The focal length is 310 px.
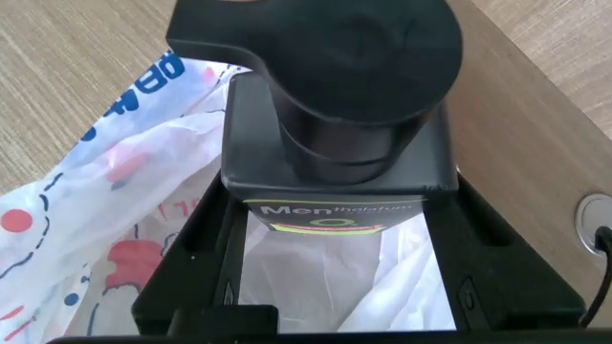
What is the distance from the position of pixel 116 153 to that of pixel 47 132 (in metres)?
0.094

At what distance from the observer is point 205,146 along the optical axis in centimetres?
22.5

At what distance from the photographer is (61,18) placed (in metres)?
0.242

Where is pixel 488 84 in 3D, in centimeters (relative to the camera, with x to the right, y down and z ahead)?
(19.4, -9.1, 32.6)

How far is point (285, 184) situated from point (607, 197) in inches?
15.83

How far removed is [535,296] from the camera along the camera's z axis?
68mm

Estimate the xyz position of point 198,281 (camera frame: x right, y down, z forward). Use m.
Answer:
(-0.025, 0.027, 0.075)

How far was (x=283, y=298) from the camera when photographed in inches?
8.63

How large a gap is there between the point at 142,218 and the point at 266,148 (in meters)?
0.157

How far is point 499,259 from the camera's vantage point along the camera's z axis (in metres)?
0.077

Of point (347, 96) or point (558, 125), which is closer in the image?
point (347, 96)

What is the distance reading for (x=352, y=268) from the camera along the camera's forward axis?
204 mm

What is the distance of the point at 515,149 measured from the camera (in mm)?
315

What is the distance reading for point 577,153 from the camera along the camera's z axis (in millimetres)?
328

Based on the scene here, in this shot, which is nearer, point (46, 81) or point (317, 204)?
point (317, 204)

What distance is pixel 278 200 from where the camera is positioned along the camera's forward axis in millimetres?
95

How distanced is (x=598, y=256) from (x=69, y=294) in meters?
0.449

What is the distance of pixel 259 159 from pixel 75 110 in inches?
8.55

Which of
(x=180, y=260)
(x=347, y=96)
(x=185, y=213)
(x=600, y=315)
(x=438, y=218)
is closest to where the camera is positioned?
(x=347, y=96)

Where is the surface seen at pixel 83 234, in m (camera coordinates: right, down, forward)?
(-0.132, 0.038, 0.185)

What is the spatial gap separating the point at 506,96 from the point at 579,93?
0.192ft

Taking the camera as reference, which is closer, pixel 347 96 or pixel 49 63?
pixel 347 96

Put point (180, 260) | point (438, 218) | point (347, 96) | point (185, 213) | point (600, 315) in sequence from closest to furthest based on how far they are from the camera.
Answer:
point (347, 96) → point (180, 260) → point (438, 218) → point (185, 213) → point (600, 315)
